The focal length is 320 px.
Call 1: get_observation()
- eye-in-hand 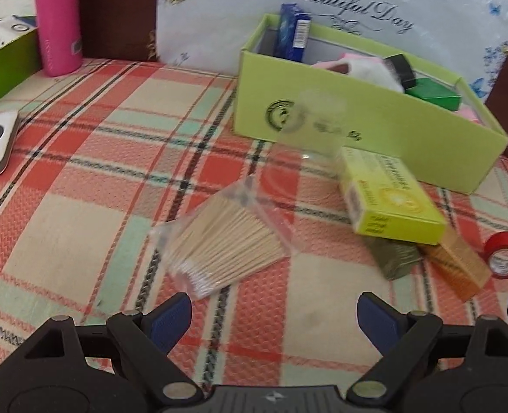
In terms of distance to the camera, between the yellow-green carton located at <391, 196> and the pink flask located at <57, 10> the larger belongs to the pink flask.
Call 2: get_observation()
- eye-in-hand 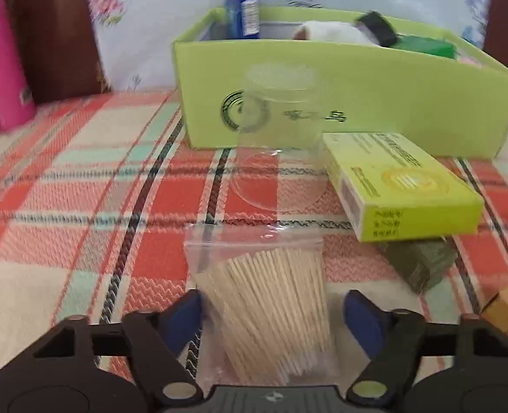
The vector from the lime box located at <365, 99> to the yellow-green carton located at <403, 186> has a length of 0.10 m.
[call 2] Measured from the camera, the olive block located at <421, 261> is 0.15 m away.
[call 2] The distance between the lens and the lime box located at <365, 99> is 0.21 m.
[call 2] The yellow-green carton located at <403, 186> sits 0.15 m from the camera.
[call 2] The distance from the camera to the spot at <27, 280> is 0.17 m.
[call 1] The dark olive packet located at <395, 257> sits 0.22 m from the camera.
